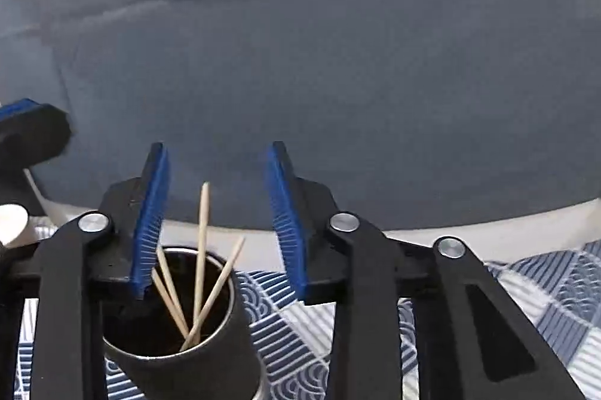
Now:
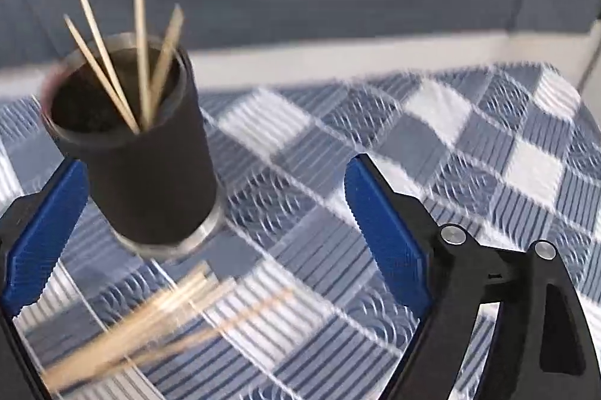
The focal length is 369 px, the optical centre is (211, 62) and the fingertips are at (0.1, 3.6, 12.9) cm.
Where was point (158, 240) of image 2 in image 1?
out of view
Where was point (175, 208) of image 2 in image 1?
out of view
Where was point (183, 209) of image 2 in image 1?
out of view
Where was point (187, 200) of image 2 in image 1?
[228, 397]
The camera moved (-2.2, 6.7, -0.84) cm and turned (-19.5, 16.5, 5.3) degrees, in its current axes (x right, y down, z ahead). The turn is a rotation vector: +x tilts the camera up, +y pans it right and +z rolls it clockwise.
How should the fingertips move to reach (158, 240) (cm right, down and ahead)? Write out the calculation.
Same point in image 1: out of view, so can't triangulate
Depth ≈ 28.0 cm
Right of the camera ≈ -4.4 cm
Down from the camera ≈ 14.9 cm
From the fingertips = (right, down, depth) − fingertips = (-4.4, 14.9, 28.0) − (0.1, 3.6, 12.9) = (-4.5, 11.3, 15.1) cm
Between the fingers? no
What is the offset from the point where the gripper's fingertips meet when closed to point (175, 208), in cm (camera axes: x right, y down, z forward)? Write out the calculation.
Same point in image 1: out of view, so can't triangulate
Depth ≈ 25.8 cm
Right of the camera ≈ -2.7 cm
Down from the camera ≈ 10.9 cm
From the fingertips = (right, down, depth) − fingertips = (-2.7, 10.9, 25.8) − (0.1, 3.6, 12.9) = (-2.8, 7.3, 12.9) cm
Between the fingers? no
